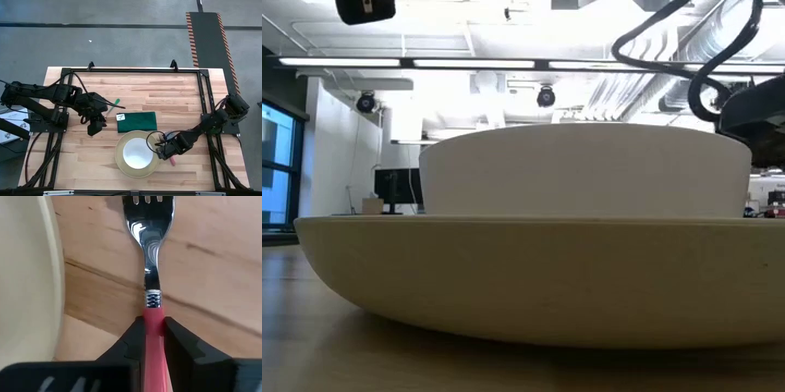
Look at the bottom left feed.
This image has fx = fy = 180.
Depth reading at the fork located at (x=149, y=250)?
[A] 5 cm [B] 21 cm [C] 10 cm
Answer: C
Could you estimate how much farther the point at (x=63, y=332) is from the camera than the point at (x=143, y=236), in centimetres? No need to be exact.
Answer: 4 cm.
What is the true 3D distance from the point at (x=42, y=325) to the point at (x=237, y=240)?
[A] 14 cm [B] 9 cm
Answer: A
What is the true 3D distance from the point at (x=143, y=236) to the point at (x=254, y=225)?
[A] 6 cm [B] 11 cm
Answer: A
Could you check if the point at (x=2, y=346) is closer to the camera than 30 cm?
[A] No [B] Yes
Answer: B
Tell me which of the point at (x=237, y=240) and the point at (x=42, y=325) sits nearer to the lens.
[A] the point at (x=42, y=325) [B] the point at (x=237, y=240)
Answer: B
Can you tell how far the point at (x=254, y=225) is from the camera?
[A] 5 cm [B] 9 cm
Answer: B
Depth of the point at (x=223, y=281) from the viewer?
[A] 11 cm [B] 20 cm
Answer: A
